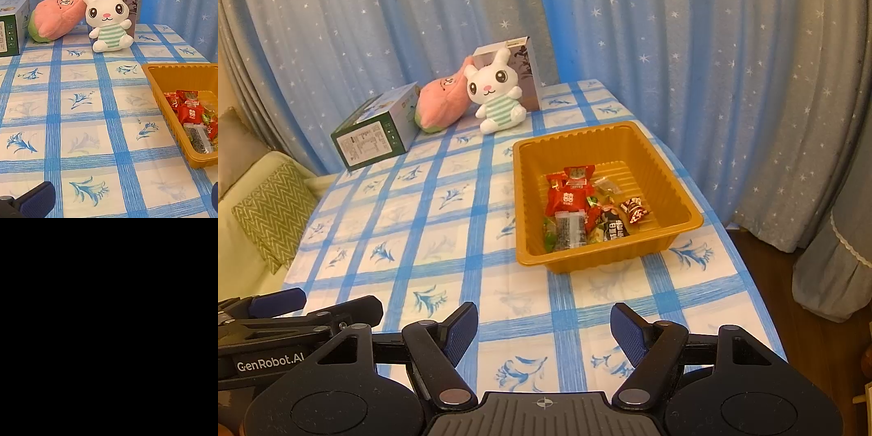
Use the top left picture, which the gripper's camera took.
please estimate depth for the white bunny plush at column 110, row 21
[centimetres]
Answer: 63.9 cm
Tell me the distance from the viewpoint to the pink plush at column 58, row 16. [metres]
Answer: 0.685 m
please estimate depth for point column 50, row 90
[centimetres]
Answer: 53.2 cm
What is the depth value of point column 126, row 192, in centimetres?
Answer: 34.3 cm
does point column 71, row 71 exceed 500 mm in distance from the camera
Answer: yep
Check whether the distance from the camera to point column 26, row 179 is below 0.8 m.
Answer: yep
